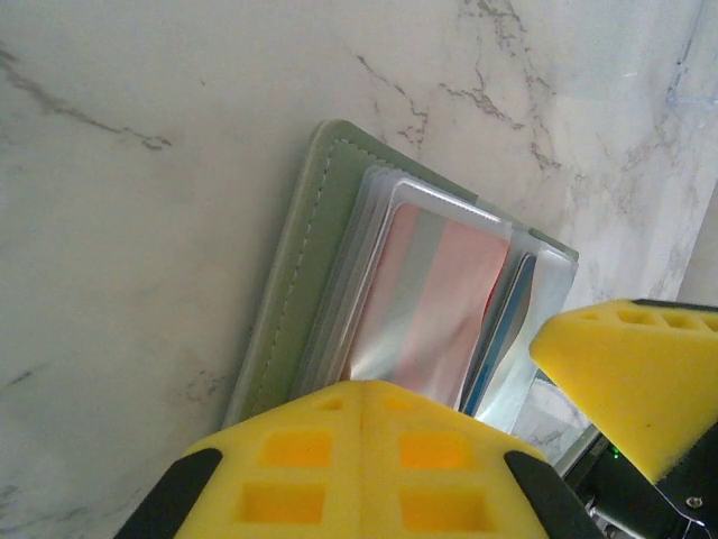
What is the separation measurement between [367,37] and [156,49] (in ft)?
0.137

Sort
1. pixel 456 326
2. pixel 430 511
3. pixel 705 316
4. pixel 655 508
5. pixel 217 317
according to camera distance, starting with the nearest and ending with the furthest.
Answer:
pixel 430 511, pixel 217 317, pixel 456 326, pixel 705 316, pixel 655 508

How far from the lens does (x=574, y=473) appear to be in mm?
364

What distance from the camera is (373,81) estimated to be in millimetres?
90

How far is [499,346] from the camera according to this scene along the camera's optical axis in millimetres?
133

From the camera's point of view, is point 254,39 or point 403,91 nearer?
point 254,39

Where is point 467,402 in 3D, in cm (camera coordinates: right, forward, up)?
(3.3, 13.0, -4.0)

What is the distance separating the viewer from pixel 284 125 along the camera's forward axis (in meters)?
0.078

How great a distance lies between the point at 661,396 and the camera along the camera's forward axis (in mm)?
129

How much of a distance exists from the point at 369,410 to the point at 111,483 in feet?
0.150

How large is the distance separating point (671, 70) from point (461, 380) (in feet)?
0.749

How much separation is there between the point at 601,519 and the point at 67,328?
19.18 inches

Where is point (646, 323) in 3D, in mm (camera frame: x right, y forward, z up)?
(87, 131, -17)

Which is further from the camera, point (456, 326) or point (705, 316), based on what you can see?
point (705, 316)

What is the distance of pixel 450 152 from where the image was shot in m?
0.116

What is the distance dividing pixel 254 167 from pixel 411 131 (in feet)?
0.140

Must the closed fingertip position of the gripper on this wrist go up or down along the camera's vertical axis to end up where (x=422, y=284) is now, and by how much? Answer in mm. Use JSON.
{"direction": "up", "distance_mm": 26}

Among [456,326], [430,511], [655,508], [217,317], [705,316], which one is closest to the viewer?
[430,511]

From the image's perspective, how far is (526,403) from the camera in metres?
0.222

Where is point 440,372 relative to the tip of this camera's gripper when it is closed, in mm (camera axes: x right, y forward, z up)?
(20, 18, 3)

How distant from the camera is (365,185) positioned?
81 mm

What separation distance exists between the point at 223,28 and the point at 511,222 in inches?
3.37

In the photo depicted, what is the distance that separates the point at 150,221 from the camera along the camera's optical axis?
0.219ft

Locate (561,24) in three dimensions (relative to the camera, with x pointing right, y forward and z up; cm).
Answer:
(6.5, 13.8, 7.7)

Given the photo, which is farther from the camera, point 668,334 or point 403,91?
point 668,334

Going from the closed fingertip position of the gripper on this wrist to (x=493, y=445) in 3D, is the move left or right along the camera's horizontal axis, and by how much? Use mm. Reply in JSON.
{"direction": "right", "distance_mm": 19}

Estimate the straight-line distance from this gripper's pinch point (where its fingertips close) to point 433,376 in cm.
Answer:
2.4
